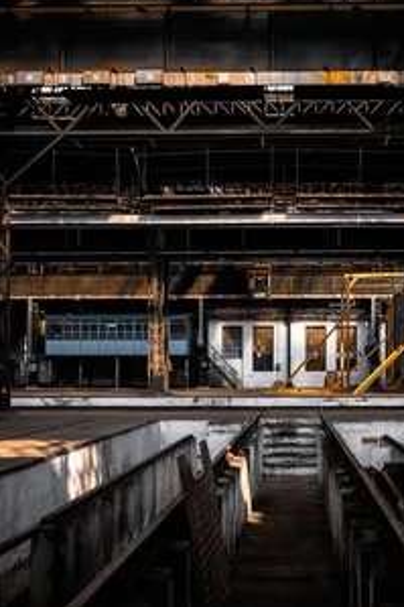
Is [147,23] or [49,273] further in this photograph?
[49,273]

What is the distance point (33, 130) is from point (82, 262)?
16523mm

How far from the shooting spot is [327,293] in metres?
31.0

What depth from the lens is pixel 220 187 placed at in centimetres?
2642

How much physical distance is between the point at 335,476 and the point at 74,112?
11322 millimetres

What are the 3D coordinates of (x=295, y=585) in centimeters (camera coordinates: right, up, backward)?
(92, -282, -654)

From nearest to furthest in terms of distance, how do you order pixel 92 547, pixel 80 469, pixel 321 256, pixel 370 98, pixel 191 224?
pixel 92 547, pixel 80 469, pixel 370 98, pixel 191 224, pixel 321 256

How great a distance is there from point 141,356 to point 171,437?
18473 millimetres

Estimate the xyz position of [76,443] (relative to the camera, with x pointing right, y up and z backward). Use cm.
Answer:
(-169, -190, -928)

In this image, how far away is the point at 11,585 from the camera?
6.67 meters

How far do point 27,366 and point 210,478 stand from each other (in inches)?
1047

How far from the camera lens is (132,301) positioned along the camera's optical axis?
33638mm

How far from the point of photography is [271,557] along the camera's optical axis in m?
7.61

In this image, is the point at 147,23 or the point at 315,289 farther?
the point at 315,289

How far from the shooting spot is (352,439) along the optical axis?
42.4 ft

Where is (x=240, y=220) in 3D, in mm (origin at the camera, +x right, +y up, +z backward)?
(1344, 2810, -23621)

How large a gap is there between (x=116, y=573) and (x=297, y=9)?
11.6m

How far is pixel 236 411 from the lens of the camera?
16669 millimetres

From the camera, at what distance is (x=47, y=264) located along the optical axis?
1263 inches

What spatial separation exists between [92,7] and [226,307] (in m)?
22.5

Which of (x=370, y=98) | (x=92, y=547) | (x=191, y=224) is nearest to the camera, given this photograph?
(x=92, y=547)

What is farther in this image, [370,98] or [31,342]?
[31,342]

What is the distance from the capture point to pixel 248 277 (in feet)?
102
